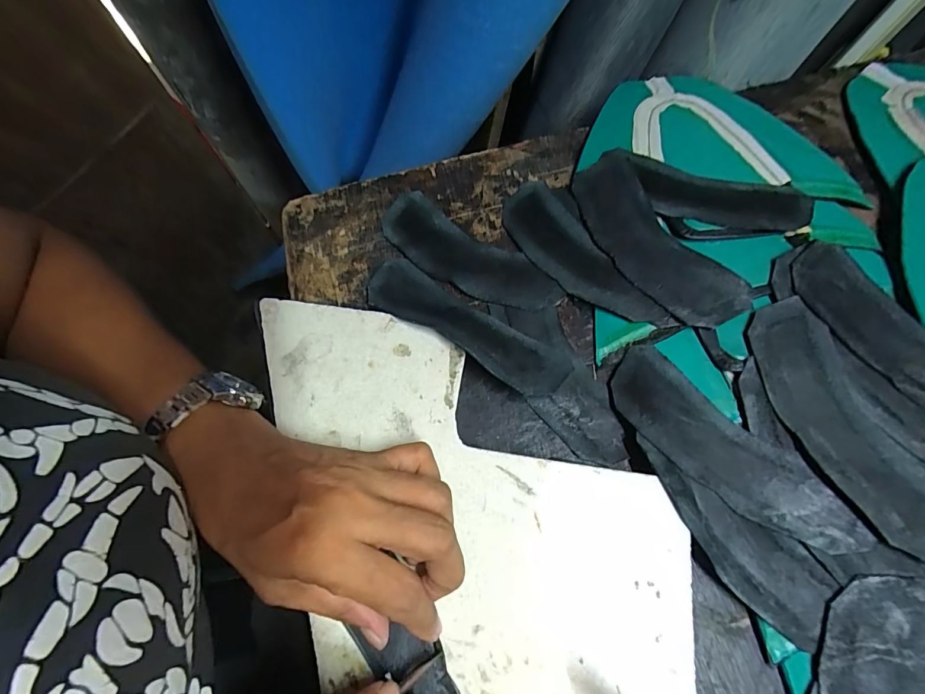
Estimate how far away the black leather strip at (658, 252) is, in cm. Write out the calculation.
Edges: (586, 169), (723, 322)
Physical span: about 14.7 cm
Span in the image = sqrt((723 - 586)^2 + (322 - 169)^2) = 205 px
Focal length: about 420 px
Depth = focal length * physical span / span in the image = 420 * 14.7 / 205 = 30.1 cm
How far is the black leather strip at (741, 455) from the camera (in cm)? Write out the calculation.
Edges: (623, 358), (866, 551)
Physical span: about 18.2 cm
Span in the image = sqrt((866 - 623)^2 + (551 - 358)^2) = 310 px
Depth = focal length * physical span / span in the image = 420 * 18.2 / 310 = 24.7 cm
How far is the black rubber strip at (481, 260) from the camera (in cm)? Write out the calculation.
Edges: (389, 207), (552, 306)
Physical span: about 14.3 cm
Span in the image = sqrt((552 - 389)^2 + (306 - 207)^2) = 191 px
Depth = focal length * physical span / span in the image = 420 * 14.3 / 191 = 31.4 cm
